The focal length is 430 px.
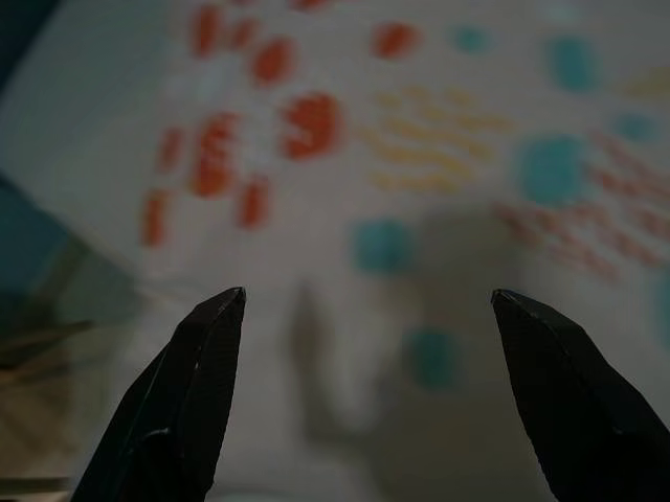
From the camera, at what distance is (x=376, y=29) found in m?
0.22

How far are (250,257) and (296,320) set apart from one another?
4.2cm

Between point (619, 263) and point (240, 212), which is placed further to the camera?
point (240, 212)

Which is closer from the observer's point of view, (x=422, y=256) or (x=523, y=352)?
(x=523, y=352)

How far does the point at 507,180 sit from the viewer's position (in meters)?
0.18

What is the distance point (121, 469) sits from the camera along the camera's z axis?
0.06m

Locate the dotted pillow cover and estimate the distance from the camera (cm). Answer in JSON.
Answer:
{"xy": [397, 200], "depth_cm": 18.8}

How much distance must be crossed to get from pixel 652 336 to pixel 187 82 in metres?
0.29

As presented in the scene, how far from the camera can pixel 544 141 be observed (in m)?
0.18

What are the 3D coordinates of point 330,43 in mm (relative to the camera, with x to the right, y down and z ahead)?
(-3, -111, 231)

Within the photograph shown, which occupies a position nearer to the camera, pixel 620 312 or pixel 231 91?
pixel 620 312

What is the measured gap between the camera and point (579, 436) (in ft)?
0.25

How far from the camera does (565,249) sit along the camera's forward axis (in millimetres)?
163

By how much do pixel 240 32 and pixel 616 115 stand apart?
21.6cm

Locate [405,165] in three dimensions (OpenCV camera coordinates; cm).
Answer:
(3.2, -3.7, 19.2)

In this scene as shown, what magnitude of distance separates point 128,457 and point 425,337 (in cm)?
12.7

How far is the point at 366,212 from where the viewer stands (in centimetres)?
19.1

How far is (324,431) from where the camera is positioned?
0.18 metres
